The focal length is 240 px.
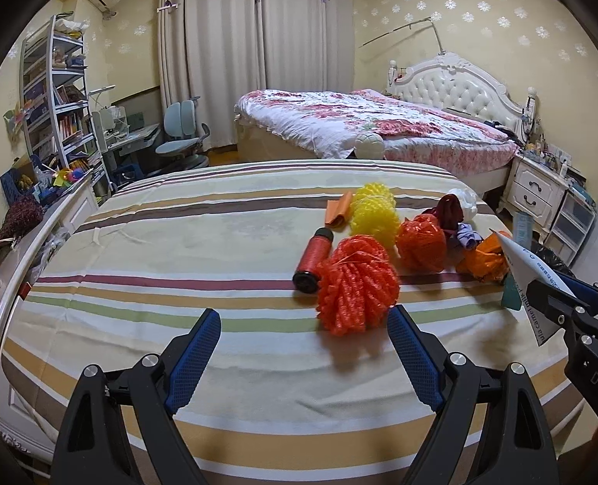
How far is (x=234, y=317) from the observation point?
0.177m

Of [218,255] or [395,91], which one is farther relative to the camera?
[395,91]

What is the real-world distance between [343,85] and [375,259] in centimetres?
347.6

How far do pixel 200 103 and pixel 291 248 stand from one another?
2.777 meters

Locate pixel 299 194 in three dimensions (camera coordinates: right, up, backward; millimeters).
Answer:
(1, 69, -335)

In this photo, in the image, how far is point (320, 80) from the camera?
2.611m

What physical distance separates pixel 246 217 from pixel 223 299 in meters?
0.129

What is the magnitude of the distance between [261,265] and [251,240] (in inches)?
1.65

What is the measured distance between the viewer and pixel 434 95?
6.298 ft

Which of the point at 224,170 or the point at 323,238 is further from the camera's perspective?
the point at 224,170

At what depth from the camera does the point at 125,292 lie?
19.4 centimetres

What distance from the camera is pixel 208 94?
2183 mm

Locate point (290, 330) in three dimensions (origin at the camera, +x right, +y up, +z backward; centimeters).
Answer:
(-0.6, -6.5, -16.7)

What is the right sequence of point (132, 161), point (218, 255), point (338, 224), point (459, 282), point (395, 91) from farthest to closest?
point (395, 91), point (132, 161), point (338, 224), point (218, 255), point (459, 282)

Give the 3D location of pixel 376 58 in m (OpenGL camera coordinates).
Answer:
(1.066, 2.614, -2.458)

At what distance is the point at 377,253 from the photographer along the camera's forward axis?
16.5 centimetres

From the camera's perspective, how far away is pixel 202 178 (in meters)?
0.416

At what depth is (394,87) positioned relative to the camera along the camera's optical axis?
2389 mm

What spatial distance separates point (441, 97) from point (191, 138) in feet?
8.846

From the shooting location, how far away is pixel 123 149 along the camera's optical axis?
1.490m

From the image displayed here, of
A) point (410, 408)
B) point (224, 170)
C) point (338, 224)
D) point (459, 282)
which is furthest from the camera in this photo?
point (224, 170)

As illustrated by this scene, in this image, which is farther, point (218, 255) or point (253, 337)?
point (218, 255)

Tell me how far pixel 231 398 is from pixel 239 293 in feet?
0.304
